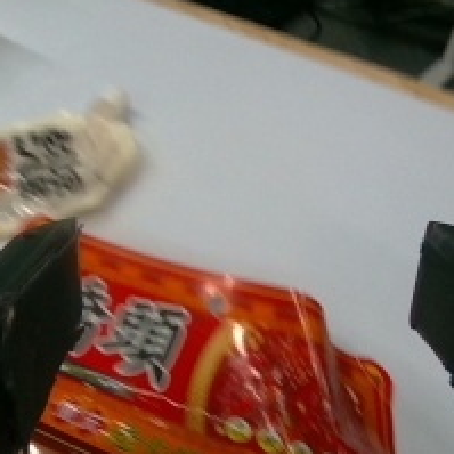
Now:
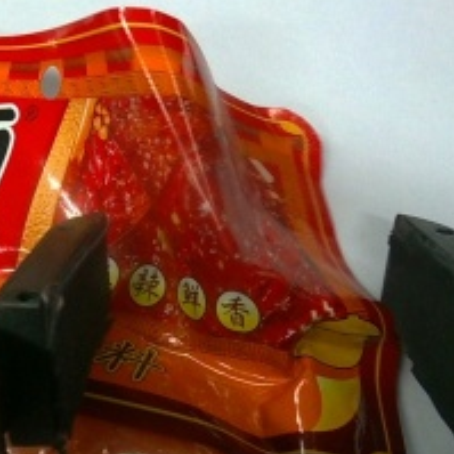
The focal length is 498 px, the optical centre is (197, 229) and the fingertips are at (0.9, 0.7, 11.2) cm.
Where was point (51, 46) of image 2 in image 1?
[225, 286]
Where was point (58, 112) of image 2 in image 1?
[215, 321]
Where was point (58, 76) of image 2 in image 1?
[225, 303]
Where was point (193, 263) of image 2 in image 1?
[307, 434]
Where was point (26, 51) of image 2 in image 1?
[199, 279]
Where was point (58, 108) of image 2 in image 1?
[216, 318]
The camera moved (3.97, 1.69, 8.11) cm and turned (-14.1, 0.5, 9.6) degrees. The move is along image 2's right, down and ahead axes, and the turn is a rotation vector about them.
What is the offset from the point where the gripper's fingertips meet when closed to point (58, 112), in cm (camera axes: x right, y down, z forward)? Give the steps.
Match in image 1: (215, 321)
Lens distortion: small
Corrected for the turn = (215, 321) rotated by (14.1, -0.5, -9.6) degrees = (215, 194)
Parallax in x = 215 − 58 = 157 px
Pixels from centre = 215 − 197 = 18 px
Depth = (focal length × move right − pixels from centre × move ahead) / parallax = (498 × 3.97 − 18 × 8.11) / 157 = (1977.06 − 145.98) / 157 = 1831.08 / 157 = 11.7 cm
Right of the camera = (x − centre x) × depth / focal length = (58 − 197) × 11.7 / 498 = -3.3 cm
Down from the camera = (y − centre y) × depth / focal length = (112 − 229) × 11.7 / 498 = -2.7 cm
Offset = (right, down, depth) − fingertips = (-3.3, -2.7, 11.7) − (0.9, 0.7, 11.2) = (-4.2, -3.4, 0.5) cm
Between the fingers? no
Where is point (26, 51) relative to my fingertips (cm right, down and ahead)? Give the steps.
Match in image 1: (199, 279)
Lens distortion: small
Corrected for the turn = (199, 279) rotated by (14.1, -0.5, -9.6) degrees = (193, 156)
Parallax in x = 193 − 26 = 167 px
Pixels from centre = 193 − 197 = -4 px
Depth = (focal length × move right − pixels from centre × move ahead) / parallax = (498 × 3.97 − (-4) × 8.11) / 167 = (1977.06 − (-32.44)) / 167 = 2009.5 / 167 = 12.0 cm
Right of the camera = (x − centre x) × depth / focal length = (26 − 197) × 12.0 / 498 = -4.1 cm
Down from the camera = (y − centre y) × depth / focal length = (51 − 229) × 12.0 / 498 = -4.3 cm
Offset = (right, down, depth) − fingertips = (-4.1, -4.3, 12.0) − (0.9, 0.7, 11.2) = (-5.0, -5.0, 0.8) cm
Between the fingers? no
